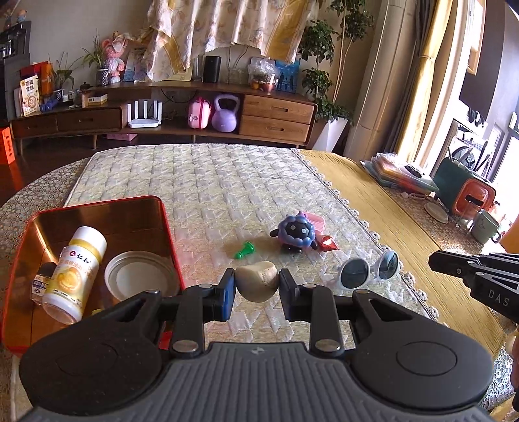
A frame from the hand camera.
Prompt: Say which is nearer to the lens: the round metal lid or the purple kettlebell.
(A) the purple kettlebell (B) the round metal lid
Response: B

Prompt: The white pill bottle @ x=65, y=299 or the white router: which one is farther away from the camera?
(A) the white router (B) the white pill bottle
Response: A

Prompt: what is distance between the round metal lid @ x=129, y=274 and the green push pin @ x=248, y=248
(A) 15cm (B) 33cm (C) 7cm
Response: A

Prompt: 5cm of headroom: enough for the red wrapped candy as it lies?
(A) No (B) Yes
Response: B

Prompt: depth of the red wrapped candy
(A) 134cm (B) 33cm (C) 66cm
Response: B

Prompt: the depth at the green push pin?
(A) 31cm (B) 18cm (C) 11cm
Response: A

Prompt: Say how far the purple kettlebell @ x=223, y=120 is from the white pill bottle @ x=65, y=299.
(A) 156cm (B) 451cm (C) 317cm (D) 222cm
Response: A

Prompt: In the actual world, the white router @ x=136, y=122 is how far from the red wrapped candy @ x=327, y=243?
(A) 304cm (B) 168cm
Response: B

